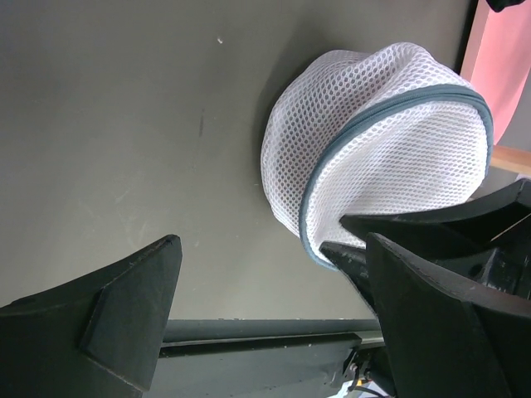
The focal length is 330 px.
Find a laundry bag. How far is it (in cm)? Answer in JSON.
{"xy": [378, 133], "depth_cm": 19.8}
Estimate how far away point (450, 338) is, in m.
0.076
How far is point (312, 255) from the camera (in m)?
0.249
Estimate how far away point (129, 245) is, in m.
0.240
